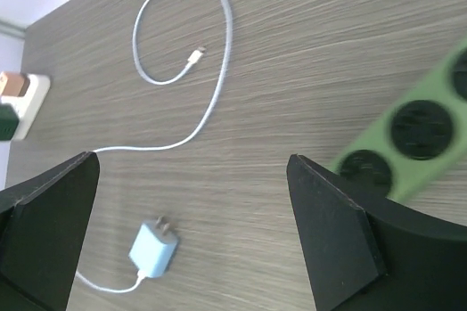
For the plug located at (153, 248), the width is 4.5 centimetres.
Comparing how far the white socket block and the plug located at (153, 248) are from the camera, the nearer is the plug.
